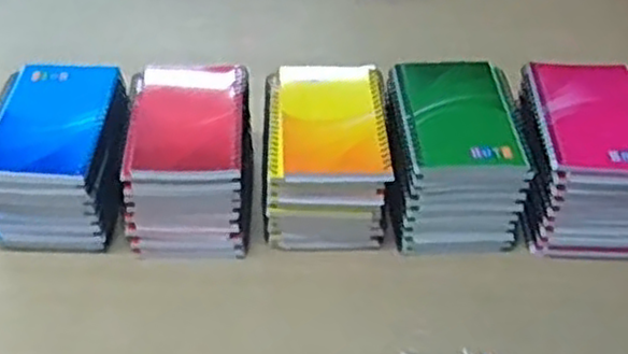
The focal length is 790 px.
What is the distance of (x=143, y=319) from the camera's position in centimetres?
59.0

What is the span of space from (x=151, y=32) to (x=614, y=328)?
0.60 m

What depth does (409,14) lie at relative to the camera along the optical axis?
93.7cm

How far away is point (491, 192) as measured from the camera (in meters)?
0.60

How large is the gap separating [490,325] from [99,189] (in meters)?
0.31

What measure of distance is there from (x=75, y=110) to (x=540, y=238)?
0.39 meters

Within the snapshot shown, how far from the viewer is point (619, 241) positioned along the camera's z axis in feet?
2.10

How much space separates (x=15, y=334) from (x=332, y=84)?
314 mm

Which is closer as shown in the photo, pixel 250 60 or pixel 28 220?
pixel 28 220

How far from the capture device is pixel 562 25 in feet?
2.86

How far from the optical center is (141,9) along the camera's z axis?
92.8 centimetres

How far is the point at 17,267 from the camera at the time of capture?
0.63 m

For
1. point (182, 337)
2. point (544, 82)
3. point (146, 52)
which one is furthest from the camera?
point (146, 52)

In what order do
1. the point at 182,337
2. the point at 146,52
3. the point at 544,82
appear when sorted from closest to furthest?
1. the point at 182,337
2. the point at 544,82
3. the point at 146,52

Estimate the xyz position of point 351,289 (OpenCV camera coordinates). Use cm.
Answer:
(2.9, 8.8, 61.1)

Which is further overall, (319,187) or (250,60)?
(250,60)

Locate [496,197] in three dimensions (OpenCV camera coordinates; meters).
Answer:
(0.139, 0.016, 0.606)

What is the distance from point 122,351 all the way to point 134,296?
52mm

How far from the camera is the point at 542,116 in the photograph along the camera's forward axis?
0.62 metres

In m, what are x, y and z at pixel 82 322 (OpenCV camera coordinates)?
(-0.176, 0.110, 0.589)

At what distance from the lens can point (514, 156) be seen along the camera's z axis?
0.59 metres

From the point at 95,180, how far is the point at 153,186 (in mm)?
49
